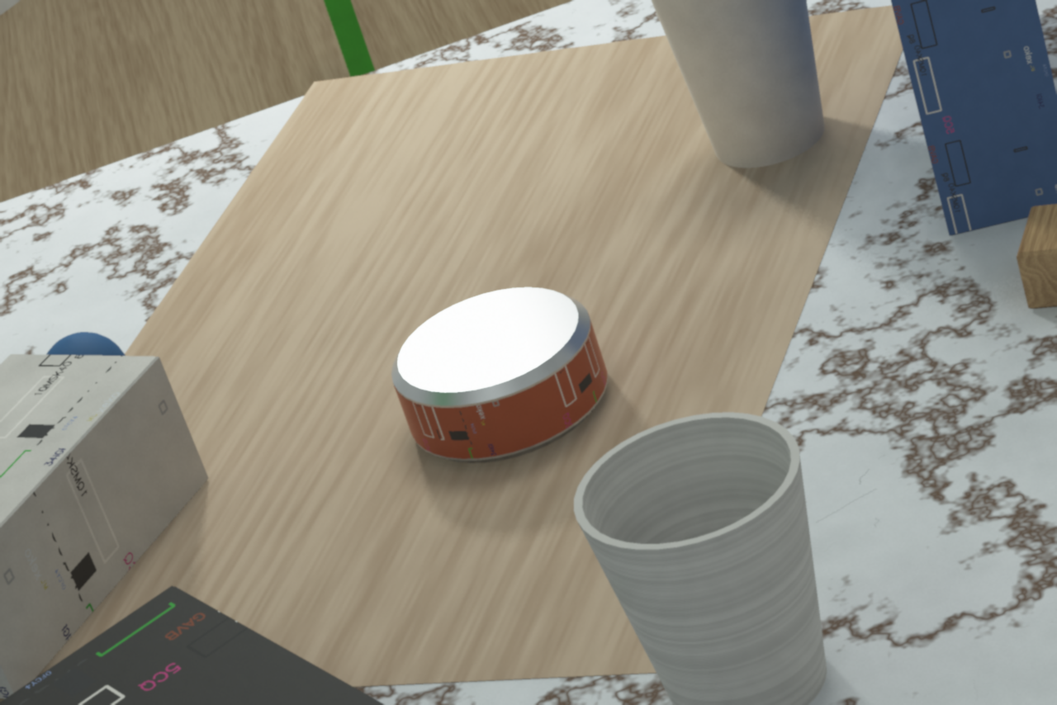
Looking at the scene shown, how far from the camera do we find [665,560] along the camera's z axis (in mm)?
977

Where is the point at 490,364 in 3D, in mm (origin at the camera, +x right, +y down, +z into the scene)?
(-15, 5, 1217)

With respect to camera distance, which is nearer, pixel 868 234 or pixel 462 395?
pixel 462 395

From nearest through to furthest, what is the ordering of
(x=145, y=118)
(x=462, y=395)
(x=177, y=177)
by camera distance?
(x=462, y=395) < (x=177, y=177) < (x=145, y=118)

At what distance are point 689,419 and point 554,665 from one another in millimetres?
114

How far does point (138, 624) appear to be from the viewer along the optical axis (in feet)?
3.74

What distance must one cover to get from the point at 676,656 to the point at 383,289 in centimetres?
40.7

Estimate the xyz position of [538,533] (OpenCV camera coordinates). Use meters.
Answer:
(0.004, 0.070, 1.166)

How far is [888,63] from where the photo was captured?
1.43 metres

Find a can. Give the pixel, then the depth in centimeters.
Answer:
(500, 375), 120.7 centimeters

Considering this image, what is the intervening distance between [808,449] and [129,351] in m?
0.38

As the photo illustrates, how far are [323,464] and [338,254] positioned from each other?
186mm

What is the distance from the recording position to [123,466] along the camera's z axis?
1.22 meters

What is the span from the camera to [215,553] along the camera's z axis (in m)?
1.22

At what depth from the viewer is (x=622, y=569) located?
990mm

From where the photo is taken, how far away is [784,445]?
101.0cm

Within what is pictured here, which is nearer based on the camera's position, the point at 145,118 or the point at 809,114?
the point at 809,114

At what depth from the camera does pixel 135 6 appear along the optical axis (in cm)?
416.7
